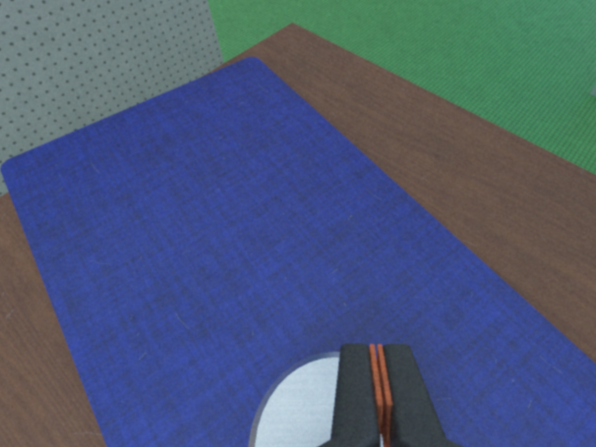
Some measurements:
Distance from the fingertips to the can at pixel column 297, row 413: 5 inches.
Distance from the fingertips to pixel column 310, row 49: 16 inches.
Distance from the fingertips to pixel column 145, row 268: 9 inches.
Distance from the fingertips to pixel column 349, row 227: 8 inches.
